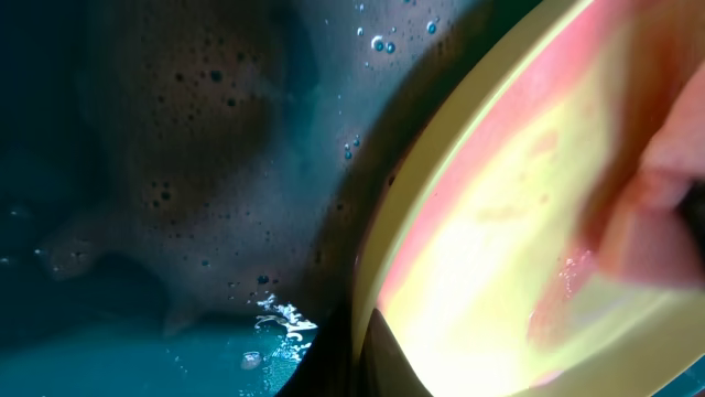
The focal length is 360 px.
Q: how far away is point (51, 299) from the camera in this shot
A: It's 6.8 cm away.
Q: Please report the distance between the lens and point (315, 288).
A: Somewhere near 9.0 cm.
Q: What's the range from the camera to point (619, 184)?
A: 10.7 cm from the camera.
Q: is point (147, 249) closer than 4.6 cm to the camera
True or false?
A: false
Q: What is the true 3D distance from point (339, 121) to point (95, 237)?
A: Just about 5.0 cm.
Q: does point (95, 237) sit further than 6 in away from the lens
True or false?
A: false
